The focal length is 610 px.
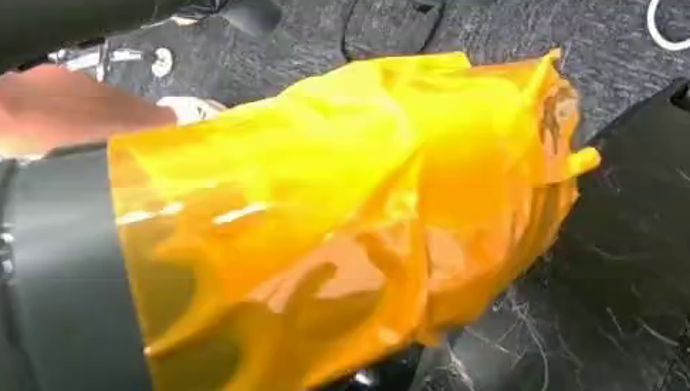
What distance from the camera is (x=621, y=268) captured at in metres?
0.150

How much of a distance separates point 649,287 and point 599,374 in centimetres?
2.8

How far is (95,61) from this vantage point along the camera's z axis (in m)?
1.120

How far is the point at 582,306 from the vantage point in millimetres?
142

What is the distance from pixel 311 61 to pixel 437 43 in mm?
195

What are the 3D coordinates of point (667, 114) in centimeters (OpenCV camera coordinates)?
(12.4, -3.1, 22.8)

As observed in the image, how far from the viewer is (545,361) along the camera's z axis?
13.5 cm

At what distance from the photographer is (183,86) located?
3.287ft

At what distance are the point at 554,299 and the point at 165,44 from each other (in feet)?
3.312

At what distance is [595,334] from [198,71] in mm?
933

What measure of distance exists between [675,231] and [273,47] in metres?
0.808

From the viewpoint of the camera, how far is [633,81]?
0.638m

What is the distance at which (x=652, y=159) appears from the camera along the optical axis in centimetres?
19.1

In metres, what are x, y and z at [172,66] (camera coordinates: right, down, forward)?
(-0.293, -0.220, 1.023)

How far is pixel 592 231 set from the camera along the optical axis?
0.524ft

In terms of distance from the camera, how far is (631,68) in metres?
0.640

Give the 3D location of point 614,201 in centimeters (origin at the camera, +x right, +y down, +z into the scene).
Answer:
(7.6, 0.1, 17.0)
